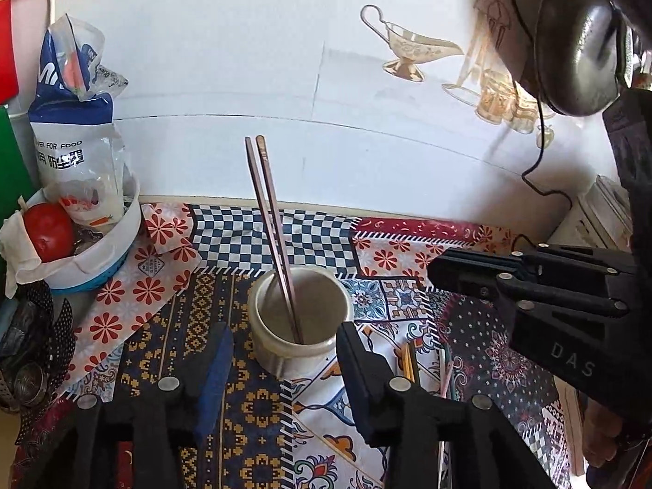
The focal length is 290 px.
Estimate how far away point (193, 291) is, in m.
0.341
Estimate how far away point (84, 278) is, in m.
0.254
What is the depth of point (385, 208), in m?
0.412
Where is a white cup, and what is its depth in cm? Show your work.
Position in the image: (324, 303)
Edges: (251, 329), (353, 313)
Span in the image = √((353 − 251)² + (329 − 313)²) = 103 px
Actual span ≈ 8.7 cm
Distance from the camera = focal length × actual span ÷ span in the image = 290 × 8.7 ÷ 103 = 24.5 cm
